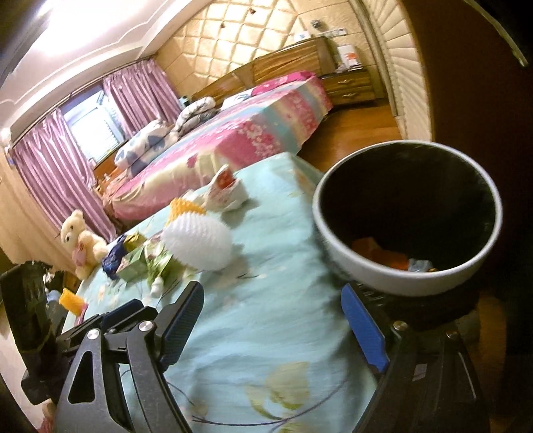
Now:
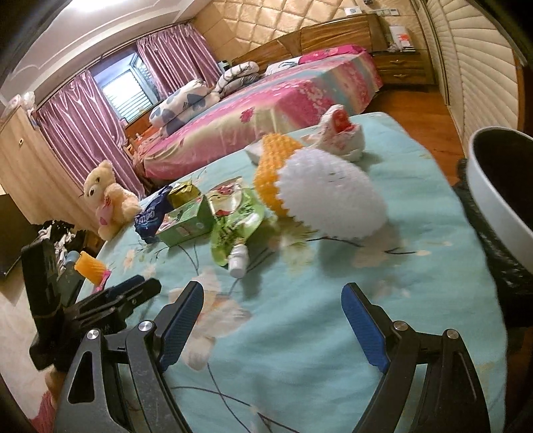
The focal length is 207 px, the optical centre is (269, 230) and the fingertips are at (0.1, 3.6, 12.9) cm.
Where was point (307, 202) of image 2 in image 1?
[179, 251]
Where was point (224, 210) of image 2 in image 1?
[153, 254]
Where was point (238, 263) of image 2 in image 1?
[157, 289]
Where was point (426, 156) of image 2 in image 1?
[294, 194]
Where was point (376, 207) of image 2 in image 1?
[223, 249]
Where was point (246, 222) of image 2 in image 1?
[161, 263]
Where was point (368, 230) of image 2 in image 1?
[221, 265]
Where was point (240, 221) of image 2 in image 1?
[159, 262]
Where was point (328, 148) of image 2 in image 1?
[213, 204]
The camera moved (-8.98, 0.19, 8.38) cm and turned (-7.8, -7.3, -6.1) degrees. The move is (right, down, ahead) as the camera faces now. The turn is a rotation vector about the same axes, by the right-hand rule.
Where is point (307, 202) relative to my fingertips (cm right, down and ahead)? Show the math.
Match in image 1: (179, 251)
Lens distortion: too large to triangulate
Depth ≈ 12.5 cm
Right of the camera = (x − centre x) × depth ÷ focal length = (307 − 269) × 12.5 ÷ 207 = 2.3 cm
Down from the camera = (y − centre y) × depth ÷ focal length = (202 − 230) × 12.5 ÷ 207 = -1.7 cm
Offset = (right, down, depth) − fingertips = (2.3, -1.7, 12.5) − (0.1, 3.6, 12.9) = (2.2, -5.3, -0.4) cm
If I closed now, would that point be between the fingertips? no
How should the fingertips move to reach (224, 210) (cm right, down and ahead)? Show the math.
Match in image 1: (153, 254)
Lens distortion: too large to triangulate
Depth ≈ 20.7 cm
Right of the camera = (x − centre x) × depth ÷ focal length = (224 − 269) × 20.7 ÷ 207 = -4.5 cm
Down from the camera = (y − centre y) × depth ÷ focal length = (210 − 230) × 20.7 ÷ 207 = -2.0 cm
Offset = (right, down, depth) − fingertips = (-4.5, -2.0, 20.7) − (0.1, 3.6, 12.9) = (-4.6, -5.6, 7.8) cm
If I closed now, would that point be between the fingertips? no
